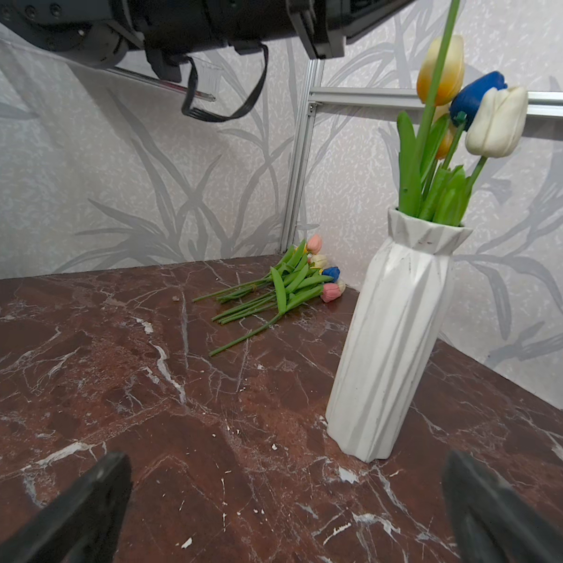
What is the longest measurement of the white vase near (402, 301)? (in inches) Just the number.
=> 9.4
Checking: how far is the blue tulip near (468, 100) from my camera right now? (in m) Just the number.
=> 0.250
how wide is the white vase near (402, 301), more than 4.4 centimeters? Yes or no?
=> yes
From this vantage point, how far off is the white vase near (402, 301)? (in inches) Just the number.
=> 11.0
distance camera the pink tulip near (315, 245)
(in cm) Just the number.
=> 75.1
